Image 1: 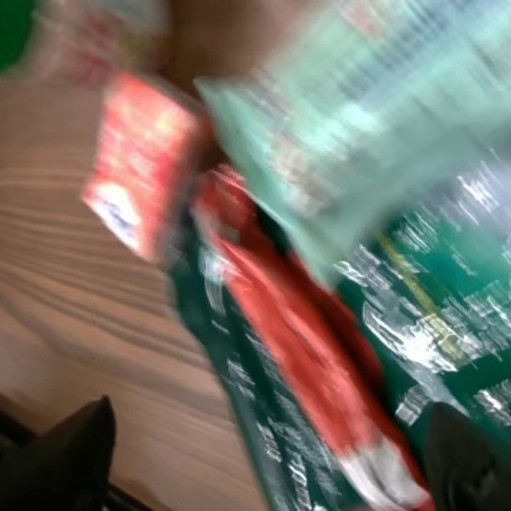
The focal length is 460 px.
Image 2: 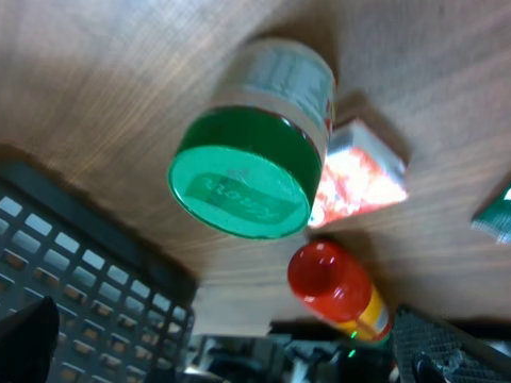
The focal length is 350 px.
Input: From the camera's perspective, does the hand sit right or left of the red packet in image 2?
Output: left
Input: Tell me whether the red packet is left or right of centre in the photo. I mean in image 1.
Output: left
